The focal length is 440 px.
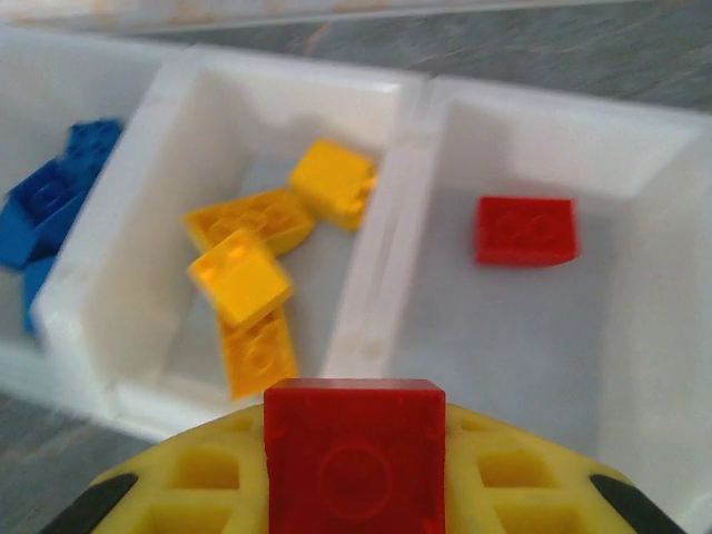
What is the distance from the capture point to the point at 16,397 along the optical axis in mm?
240

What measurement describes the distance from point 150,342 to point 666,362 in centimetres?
22.5

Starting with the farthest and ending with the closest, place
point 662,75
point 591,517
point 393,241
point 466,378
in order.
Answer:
point 662,75 > point 466,378 > point 393,241 > point 591,517

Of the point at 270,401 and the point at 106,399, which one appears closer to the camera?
the point at 270,401

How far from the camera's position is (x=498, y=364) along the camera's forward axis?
22.0cm

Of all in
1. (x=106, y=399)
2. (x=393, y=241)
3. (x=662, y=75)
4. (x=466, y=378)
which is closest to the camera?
(x=393, y=241)

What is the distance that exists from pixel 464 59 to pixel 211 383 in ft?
0.859

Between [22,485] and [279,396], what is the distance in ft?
0.797

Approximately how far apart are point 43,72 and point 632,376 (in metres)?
0.338

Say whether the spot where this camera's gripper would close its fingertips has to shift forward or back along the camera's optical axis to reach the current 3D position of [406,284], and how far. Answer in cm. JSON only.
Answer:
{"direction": "forward", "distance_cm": 6.5}

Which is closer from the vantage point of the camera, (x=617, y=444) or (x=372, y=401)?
(x=372, y=401)

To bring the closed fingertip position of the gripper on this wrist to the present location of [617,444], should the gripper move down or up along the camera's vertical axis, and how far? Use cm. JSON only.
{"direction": "down", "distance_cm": 4.1}

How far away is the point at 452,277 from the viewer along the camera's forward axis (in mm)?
239

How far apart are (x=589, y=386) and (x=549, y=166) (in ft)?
0.360

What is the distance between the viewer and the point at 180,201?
215mm

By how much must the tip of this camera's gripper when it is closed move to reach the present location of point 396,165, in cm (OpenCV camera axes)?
(1.4, -7.5, 8.4)

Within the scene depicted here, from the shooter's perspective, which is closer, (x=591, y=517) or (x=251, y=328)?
(x=591, y=517)

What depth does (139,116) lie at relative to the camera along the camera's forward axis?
0.201 metres

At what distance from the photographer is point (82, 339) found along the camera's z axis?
0.173m

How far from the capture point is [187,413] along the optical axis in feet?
0.599

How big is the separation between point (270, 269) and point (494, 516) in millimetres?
155

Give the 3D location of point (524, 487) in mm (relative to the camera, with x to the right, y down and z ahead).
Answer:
(24, 32, 62)

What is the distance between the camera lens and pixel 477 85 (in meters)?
0.189

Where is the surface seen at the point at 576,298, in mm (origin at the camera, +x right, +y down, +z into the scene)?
(114, 19, 227)

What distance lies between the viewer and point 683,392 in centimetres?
14.9

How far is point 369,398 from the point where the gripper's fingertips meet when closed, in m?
0.028

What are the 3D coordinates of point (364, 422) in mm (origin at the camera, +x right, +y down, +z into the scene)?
(1, 25, 68)
